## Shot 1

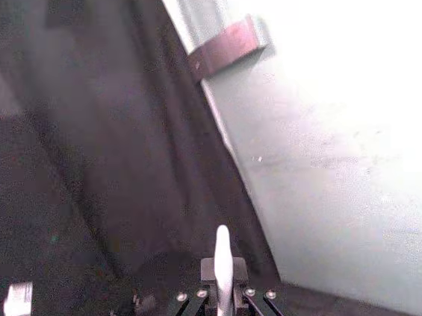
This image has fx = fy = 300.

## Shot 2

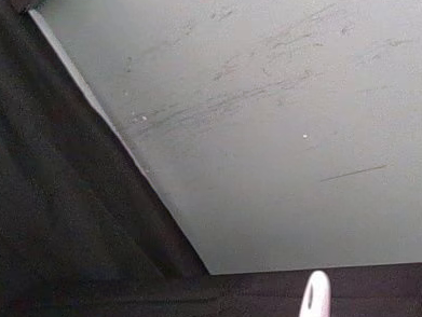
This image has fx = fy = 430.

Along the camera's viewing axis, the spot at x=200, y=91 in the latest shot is 0.801 metres out.
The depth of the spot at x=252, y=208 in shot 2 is 0.890 metres.
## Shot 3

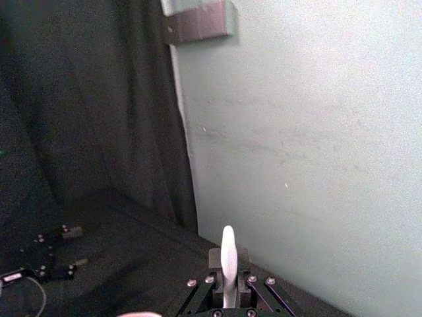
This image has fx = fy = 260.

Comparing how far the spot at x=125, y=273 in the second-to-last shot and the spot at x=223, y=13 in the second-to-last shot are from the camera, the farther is the spot at x=125, y=273 in the second-to-last shot.
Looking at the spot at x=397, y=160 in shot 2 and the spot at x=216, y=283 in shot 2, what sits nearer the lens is the spot at x=216, y=283 in shot 2.
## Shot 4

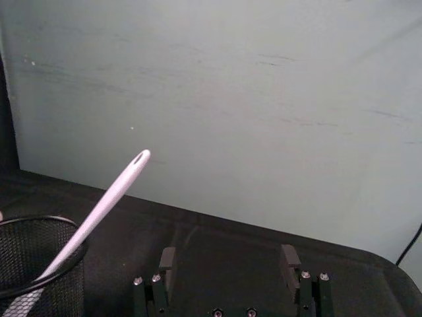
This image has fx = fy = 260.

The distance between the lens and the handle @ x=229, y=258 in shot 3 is 0.145 metres.
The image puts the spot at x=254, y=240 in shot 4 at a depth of 0.399 metres.
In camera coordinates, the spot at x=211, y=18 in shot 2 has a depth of 0.712 metres.
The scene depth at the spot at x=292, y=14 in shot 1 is 0.686 metres.
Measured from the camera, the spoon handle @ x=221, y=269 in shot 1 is 0.145 metres away.
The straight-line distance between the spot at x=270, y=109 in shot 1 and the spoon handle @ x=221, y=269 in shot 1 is 0.730 metres.
